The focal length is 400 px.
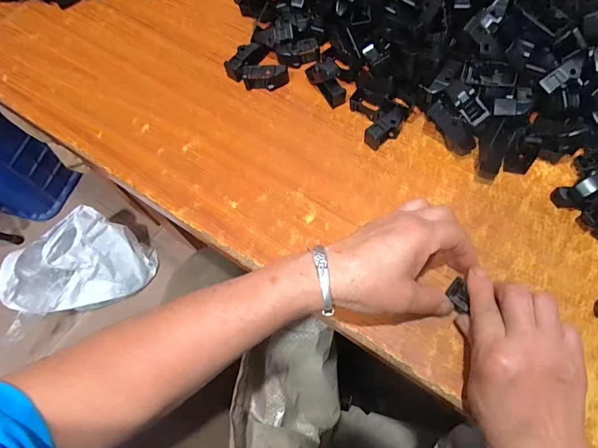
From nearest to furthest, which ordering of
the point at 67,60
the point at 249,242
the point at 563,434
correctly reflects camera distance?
the point at 563,434 → the point at 249,242 → the point at 67,60

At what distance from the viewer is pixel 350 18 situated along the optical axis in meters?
0.435

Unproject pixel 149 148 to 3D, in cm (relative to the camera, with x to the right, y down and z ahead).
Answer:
(-16.0, -8.1, 44.8)

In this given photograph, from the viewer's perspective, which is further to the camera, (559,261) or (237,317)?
(559,261)

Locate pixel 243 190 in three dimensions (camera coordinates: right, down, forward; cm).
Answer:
(-5.6, -3.4, 41.4)

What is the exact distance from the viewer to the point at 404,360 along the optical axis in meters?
0.325

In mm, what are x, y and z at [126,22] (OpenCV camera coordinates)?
(-223, -263, 543)

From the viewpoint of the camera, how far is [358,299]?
286 millimetres

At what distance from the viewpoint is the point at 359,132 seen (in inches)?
16.90

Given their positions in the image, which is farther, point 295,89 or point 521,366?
point 295,89

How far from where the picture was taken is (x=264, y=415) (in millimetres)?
452

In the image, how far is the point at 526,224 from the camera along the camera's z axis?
0.362 meters

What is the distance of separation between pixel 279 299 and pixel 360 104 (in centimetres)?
25.4

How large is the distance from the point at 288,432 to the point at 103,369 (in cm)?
24.3

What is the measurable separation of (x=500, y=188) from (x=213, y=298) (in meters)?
0.290

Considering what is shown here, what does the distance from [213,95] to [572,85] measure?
1.249 ft

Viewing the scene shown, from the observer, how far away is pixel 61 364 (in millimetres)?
262

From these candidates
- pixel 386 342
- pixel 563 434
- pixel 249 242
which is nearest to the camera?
pixel 563 434

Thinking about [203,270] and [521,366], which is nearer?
[521,366]

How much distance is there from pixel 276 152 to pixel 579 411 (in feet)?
1.131

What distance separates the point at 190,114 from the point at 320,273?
0.916ft

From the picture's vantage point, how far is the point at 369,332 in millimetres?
339

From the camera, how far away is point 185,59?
1.662 ft
